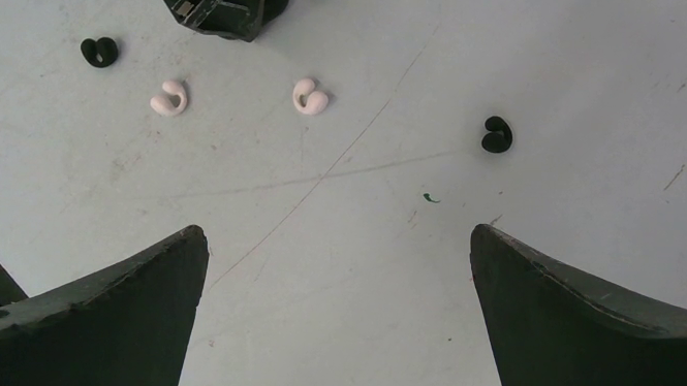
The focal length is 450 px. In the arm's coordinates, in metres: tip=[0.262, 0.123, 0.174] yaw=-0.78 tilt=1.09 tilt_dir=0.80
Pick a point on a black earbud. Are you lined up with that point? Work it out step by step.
Black earbud: at (497, 141)
Spot straight below the gripper: (341, 254)
Error right in the image ~ 0.111 m
Error up in the image ~ 0.078 m
Image right, in the arm's axes = (cos(yaw), sin(yaw)) = (cos(-0.78), sin(-0.78)) = (0.711, -0.703)
Image up, in the arm's axes = (-sin(yaw), cos(yaw)) = (0.703, 0.711)
Move = error right * image right + error up * image up = 0.111 * (0.711, -0.703) + 0.078 * (0.703, 0.711) = (0.134, -0.023) m
Target = tip + move = (0.262, 0.123) + (0.134, -0.023) = (0.396, 0.100) m
Length of the move = sqrt(0.134**2 + (-0.023)**2) = 0.136 m
Lined up (within 0.02 m)? 0.136 >= 0.02, so no
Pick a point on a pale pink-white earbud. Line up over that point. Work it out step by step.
Pale pink-white earbud: at (168, 108)
Spot straight below the gripper: (341, 254)
Error right in the image ~ -0.126 m
Error up in the image ~ 0.105 m
Image right, in the arm's axes = (cos(yaw), sin(yaw)) = (cos(-0.78), sin(-0.78)) = (0.711, -0.703)
Image up, in the arm's axes = (-sin(yaw), cos(yaw)) = (0.703, 0.711)
Move = error right * image right + error up * image up = -0.126 * (0.711, -0.703) + 0.105 * (0.703, 0.711) = (-0.016, 0.163) m
Target = tip + move = (0.262, 0.123) + (-0.016, 0.163) = (0.246, 0.286) m
Length of the move = sqrt((-0.016)**2 + 0.163**2) = 0.164 m
Already lined up (within 0.02 m)? 0.164 >= 0.02, so no
